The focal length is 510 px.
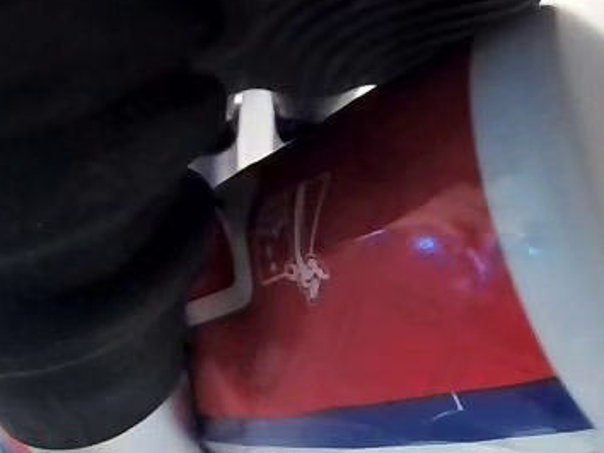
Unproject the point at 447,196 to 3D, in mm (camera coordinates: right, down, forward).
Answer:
(18, -3, 67)

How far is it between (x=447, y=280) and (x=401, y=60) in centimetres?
3.8

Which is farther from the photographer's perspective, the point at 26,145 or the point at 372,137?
the point at 372,137

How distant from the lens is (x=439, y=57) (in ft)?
0.256

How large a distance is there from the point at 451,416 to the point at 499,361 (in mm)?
12

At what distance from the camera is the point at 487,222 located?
64mm

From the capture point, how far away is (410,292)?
2.73 inches

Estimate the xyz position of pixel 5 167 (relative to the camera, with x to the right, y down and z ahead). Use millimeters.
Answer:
(-30, -6, 51)

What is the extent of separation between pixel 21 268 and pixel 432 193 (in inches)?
2.03

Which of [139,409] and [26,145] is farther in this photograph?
[139,409]

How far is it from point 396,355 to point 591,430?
26 mm

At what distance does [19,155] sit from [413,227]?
0.153 feet

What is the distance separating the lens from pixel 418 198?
0.227 feet

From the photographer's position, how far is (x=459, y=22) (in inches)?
3.16

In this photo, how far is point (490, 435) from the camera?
7.3 cm

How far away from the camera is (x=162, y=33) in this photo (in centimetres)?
5.5

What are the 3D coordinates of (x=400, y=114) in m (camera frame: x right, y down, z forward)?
(0.013, -0.015, 0.077)

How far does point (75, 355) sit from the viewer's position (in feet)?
0.226

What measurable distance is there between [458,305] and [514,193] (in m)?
0.015

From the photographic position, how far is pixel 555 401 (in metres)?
0.067

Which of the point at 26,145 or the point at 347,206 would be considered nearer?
the point at 26,145
